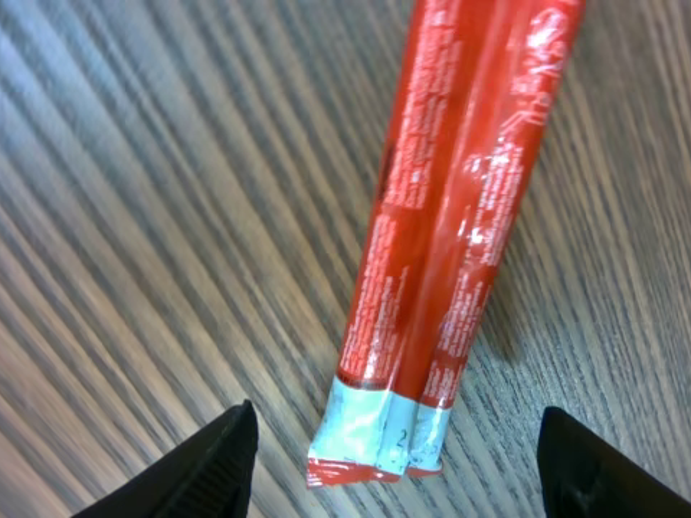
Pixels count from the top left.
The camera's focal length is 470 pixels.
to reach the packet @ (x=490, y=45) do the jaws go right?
Yes.
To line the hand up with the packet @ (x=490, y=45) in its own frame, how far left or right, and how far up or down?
Right: 16 mm; up: 71 mm.
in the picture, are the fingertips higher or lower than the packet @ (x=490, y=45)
Lower.
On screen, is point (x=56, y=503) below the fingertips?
Yes.
